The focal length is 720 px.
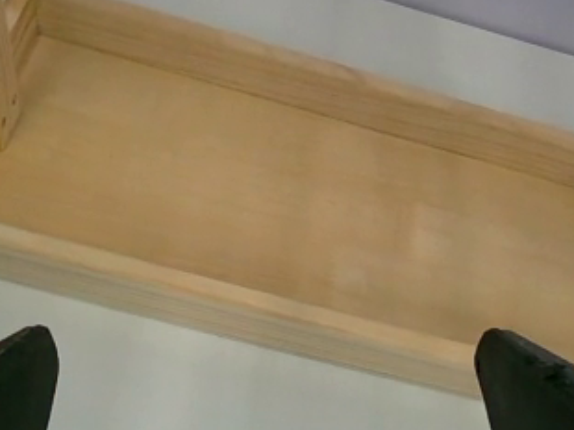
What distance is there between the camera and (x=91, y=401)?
17.97 inches

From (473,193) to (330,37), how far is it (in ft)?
0.66

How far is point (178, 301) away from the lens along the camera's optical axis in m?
0.47

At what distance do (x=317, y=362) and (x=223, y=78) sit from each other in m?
0.25

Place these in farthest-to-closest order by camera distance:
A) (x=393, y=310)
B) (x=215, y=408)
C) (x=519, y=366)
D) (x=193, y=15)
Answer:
(x=193, y=15) → (x=393, y=310) → (x=215, y=408) → (x=519, y=366)

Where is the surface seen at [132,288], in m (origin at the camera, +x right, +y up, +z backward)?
(-0.100, -0.048, -0.464)

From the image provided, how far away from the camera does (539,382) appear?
0.12 metres

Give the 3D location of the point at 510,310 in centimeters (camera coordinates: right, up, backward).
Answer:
(17.4, -7.5, -55.9)

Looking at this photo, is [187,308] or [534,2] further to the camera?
[534,2]

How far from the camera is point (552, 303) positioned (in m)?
0.57

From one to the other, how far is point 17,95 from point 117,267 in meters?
0.17

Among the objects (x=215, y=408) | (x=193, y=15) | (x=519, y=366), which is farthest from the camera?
(x=193, y=15)

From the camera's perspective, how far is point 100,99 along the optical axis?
1.905 feet

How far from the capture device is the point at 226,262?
526mm

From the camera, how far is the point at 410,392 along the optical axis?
1.671 ft

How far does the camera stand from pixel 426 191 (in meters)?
0.60

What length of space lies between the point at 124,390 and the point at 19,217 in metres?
0.15

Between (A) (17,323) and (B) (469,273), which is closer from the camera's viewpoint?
(A) (17,323)

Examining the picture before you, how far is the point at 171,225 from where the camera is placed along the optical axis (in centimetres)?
53.3

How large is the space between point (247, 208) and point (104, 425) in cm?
19.3

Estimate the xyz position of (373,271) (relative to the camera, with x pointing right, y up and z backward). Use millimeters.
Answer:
(65, -44, -551)

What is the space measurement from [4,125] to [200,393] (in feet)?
0.79
